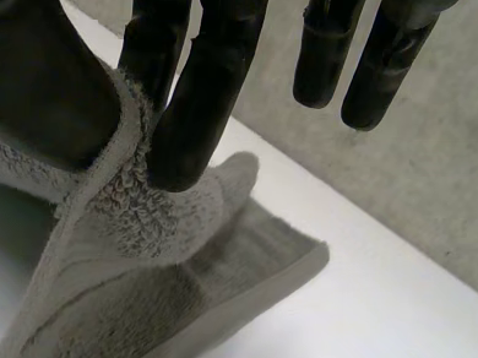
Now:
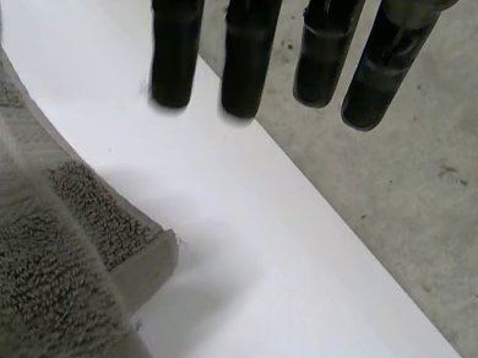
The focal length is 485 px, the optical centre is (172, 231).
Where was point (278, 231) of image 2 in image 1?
[385, 286]
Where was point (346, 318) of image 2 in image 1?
[454, 343]
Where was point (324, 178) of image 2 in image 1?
[406, 228]
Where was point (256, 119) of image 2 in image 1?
[339, 191]
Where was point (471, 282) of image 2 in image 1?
out of view
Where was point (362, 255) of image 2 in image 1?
[454, 286]
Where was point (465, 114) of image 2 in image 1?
out of view
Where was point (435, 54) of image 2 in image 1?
[476, 119]
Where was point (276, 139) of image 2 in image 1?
[359, 204]
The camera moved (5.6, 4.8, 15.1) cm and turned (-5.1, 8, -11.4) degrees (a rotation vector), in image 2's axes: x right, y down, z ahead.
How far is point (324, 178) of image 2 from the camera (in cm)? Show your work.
Same point in image 1: (406, 228)
Lens distortion: small
Without the rotation = (406, 228) rotated by (5.1, -8, 11.4) degrees = (328, 224)
Shift in y = 224 − 178 = 46 px
Pixels from centre = 224 − 231 = -7 px
Depth = (focal length × move down − pixels from centre × move ahead) / shift = (485 × 4.8 − (-7) × 15.1) / 46 = (2328 − (-105.7)) / 46 = 2433.7 / 46 = 52.9 cm
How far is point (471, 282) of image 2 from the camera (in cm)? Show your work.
Same point in image 1: out of view, so can't triangulate
Depth by eye ≈ 47.2 cm
